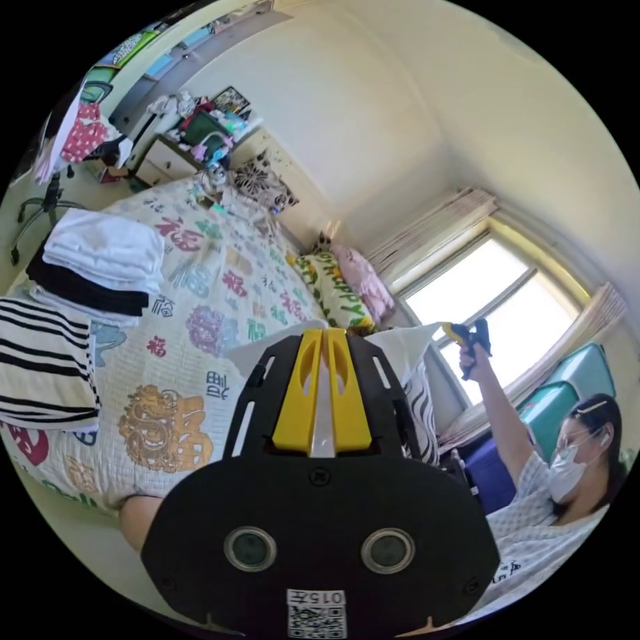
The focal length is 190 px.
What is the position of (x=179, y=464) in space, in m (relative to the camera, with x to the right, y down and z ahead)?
(-0.285, 0.283, 0.260)

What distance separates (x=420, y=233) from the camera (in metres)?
2.211

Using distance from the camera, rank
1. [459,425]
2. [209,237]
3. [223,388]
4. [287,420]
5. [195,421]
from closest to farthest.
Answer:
[287,420], [195,421], [223,388], [209,237], [459,425]

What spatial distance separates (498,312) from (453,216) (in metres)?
1.353

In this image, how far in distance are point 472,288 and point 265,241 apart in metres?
2.334

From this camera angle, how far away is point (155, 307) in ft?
1.364

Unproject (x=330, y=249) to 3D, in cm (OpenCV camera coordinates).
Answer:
(11.6, -84.4, 222.7)

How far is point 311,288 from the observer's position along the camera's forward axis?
67.99 inches

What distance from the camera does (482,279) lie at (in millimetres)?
1841

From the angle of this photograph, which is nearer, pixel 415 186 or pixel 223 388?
pixel 223 388

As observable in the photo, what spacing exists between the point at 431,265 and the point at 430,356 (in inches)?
49.41

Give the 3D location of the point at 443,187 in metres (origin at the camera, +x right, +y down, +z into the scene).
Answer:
(1.875, -2.057, 2.206)

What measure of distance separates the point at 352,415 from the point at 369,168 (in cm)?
280.5

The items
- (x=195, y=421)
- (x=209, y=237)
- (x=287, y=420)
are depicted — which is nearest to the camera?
(x=287, y=420)

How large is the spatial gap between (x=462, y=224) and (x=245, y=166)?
8.414 feet

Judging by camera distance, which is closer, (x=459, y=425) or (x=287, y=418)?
(x=287, y=418)

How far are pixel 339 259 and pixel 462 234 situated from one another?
1669 millimetres

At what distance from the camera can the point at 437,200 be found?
231.0 cm

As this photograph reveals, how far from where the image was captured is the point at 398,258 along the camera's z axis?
2308 millimetres

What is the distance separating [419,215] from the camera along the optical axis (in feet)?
7.918

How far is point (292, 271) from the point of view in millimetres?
1594

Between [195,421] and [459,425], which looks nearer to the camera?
[195,421]

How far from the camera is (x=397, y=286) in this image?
2.389 meters
